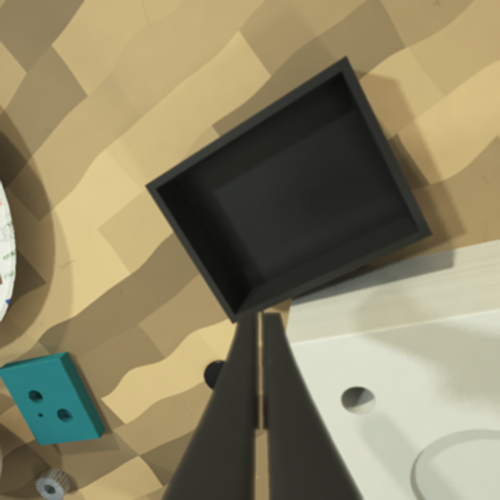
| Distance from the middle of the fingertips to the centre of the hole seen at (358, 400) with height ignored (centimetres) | 5.8 |
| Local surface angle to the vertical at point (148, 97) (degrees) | 90 |
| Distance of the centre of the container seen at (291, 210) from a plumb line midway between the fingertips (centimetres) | 2.3 |
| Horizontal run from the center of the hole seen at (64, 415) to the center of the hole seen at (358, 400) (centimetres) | 20.1 |
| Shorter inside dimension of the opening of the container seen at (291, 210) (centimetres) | 7.0 |
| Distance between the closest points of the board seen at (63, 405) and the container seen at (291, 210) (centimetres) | 12.9 |
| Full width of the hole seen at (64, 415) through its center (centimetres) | 1.2 |
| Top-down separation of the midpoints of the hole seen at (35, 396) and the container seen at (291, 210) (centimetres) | 21.9 |
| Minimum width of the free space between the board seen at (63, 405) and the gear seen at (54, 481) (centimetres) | 2.9 |
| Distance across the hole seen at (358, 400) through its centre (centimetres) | 1.3 |
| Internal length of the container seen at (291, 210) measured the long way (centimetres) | 9.1 |
